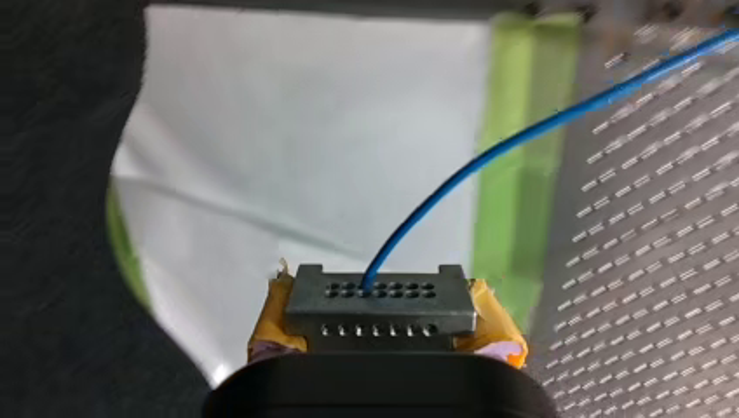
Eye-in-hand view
If you measured straight from the surface at column 502, row 248 to the dark mass at column 61, row 216 with a ruler, what would you get?
0.405 metres.
Is the separation between the dark mass at column 61, row 216 and the camera under 0.31 metres?
No.
What's the depth to the white sheet at column 305, row 131?
0.414 metres.
Find the distance between the surface at column 696, row 195 and the camera.
0.318 metres.
Between the surface at column 211, row 270 and the surface at column 588, row 195, which is further from where the shot was taken?
The surface at column 211, row 270.
Distance, the surface at column 696, row 195 to the white sheet at column 305, row 131?
0.271 metres.
Between the surface at column 412, row 126 and the surface at column 588, row 195, how far is it?
0.127 metres.
